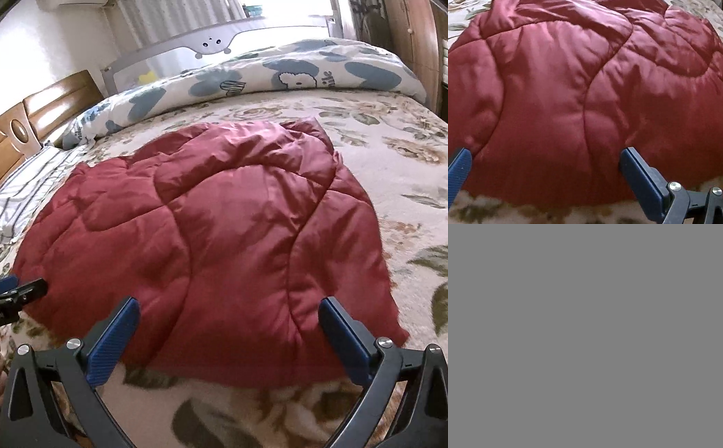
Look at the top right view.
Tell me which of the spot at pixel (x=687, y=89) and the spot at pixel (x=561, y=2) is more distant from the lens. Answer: The spot at pixel (x=561, y=2)
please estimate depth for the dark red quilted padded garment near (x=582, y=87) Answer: 13.1cm
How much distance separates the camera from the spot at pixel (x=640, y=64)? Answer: 15.0cm
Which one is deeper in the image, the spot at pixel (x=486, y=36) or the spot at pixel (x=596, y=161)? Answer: The spot at pixel (x=486, y=36)
